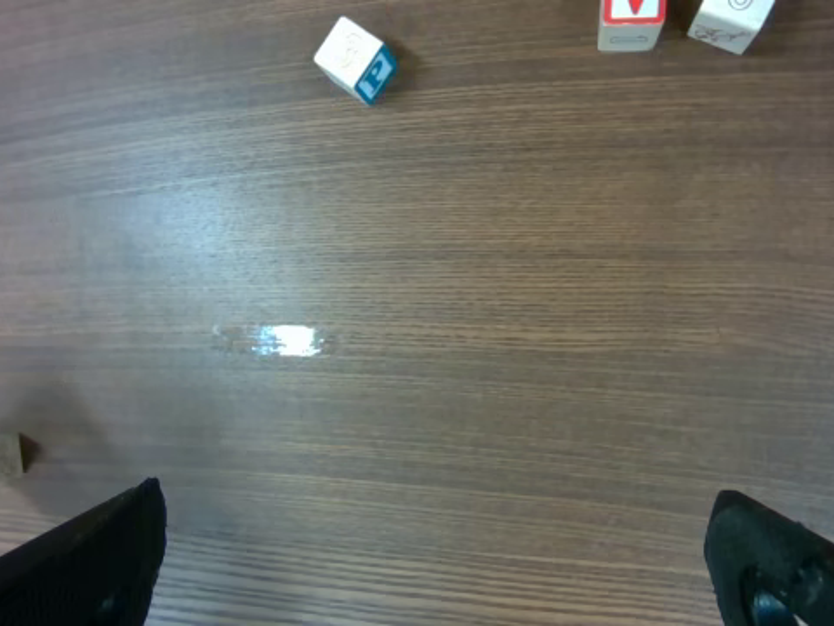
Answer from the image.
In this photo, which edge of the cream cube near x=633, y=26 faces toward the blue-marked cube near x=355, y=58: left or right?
Left
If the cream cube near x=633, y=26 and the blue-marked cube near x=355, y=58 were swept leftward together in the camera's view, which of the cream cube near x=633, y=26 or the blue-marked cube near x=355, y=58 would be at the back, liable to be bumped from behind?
The cream cube
